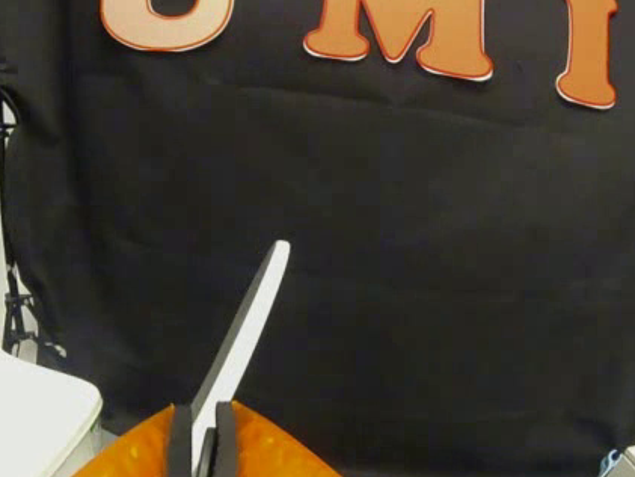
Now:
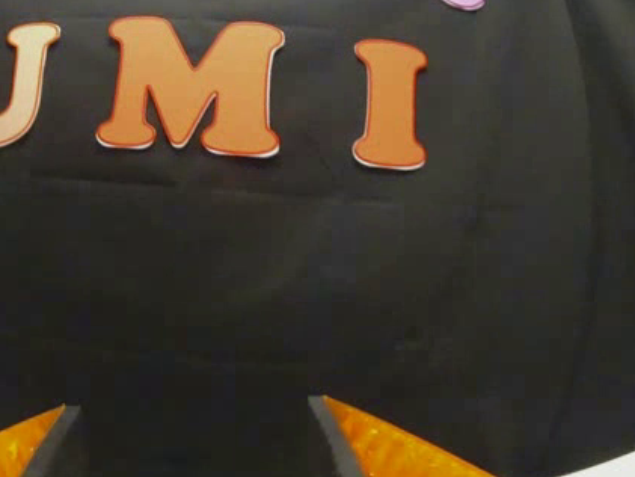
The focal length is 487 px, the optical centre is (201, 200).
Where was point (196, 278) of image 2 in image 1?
[405, 203]
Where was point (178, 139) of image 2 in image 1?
[393, 54]
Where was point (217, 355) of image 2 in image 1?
[414, 284]
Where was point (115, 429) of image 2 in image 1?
[290, 361]
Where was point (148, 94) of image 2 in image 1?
[361, 4]
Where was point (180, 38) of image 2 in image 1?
out of view
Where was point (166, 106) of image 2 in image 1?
[380, 19]
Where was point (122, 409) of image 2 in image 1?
[303, 340]
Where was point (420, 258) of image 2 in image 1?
[601, 198]
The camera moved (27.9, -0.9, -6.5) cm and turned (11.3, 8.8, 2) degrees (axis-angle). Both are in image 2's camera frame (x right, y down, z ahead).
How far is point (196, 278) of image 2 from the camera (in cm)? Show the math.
In image 1: (405, 203)
Lens distortion: too large to triangulate
Depth ≈ 101.9 cm
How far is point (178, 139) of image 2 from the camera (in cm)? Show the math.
In image 1: (393, 54)
Lens distortion: too large to triangulate
Depth ≈ 102.3 cm
